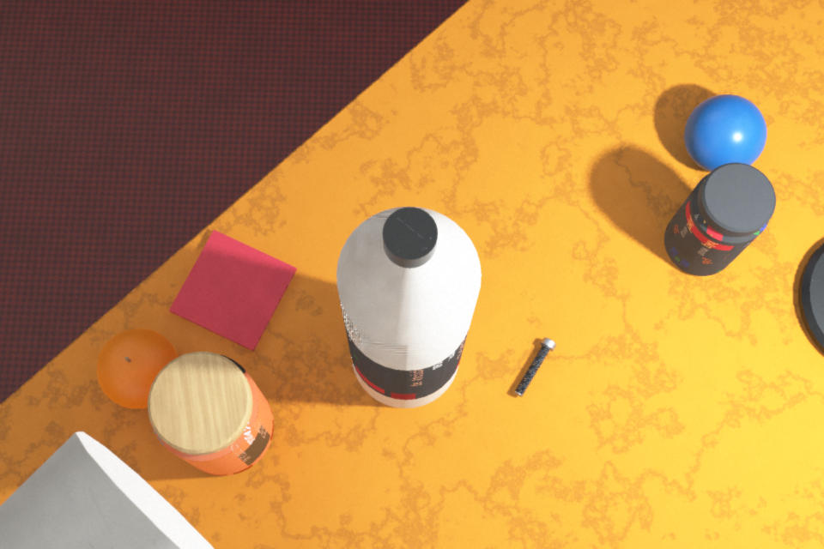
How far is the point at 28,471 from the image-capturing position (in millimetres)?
845

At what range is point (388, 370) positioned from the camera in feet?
2.370

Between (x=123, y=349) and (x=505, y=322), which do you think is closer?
(x=123, y=349)

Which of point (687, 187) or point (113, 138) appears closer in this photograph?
point (687, 187)

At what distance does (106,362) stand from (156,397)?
0.100 m

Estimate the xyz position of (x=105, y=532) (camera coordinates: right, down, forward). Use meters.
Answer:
(-0.095, 0.080, 0.332)

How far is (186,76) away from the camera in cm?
196.2

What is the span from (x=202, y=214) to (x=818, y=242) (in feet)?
3.987

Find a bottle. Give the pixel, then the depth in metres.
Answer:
(407, 303), 0.613 metres

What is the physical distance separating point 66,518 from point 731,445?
64.0cm

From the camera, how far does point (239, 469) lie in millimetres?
824

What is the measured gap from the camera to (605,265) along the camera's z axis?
35.39 inches

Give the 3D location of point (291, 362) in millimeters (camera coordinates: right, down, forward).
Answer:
(-98, 72, 872)

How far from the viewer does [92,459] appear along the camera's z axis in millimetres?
345

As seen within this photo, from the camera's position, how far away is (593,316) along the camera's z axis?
886 millimetres

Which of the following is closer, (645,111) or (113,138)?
(645,111)

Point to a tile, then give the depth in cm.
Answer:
(233, 290), 88.3 cm

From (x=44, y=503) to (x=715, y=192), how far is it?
58.5 centimetres

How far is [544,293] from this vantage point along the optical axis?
891 millimetres
